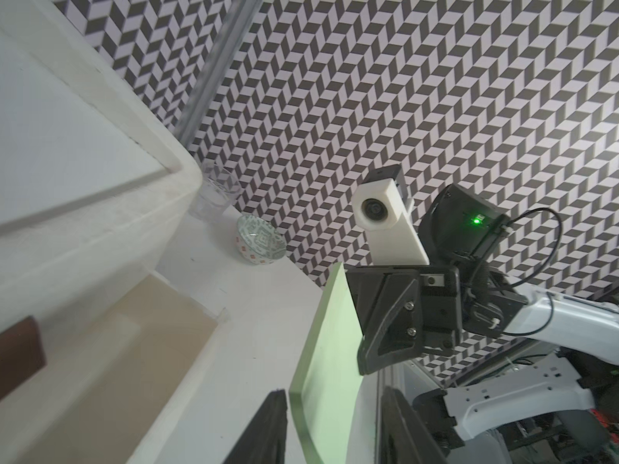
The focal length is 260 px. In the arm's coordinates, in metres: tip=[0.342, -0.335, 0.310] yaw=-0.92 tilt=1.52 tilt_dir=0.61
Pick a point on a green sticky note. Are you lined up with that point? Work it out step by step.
Green sticky note: pixel (326, 382)
Where the gripper would land if lowered straight down: (316, 404)
Gap right in the image: about 0.009 m
Gap up in the image: about 0.016 m
Image right, in the arm's axes = (cos(yaw), sin(yaw)) = (cos(-0.92), sin(-0.92)) = (0.606, -0.796)
Image up, in the arm's axes = (-sin(yaw), cos(yaw)) = (0.796, 0.606)
Move = gap right * image right + gap up * image up = 0.009 * (0.606, -0.796) + 0.016 * (0.796, 0.606) = (0.018, 0.003) m
New position = tip + move = (0.342, -0.335) + (0.018, 0.003) = (0.360, -0.332) m
Distance to move = sqrt(0.018^2 + 0.003^2) = 0.018 m
Lined up (within 0.02 m)? 0.018 < 0.02, so yes
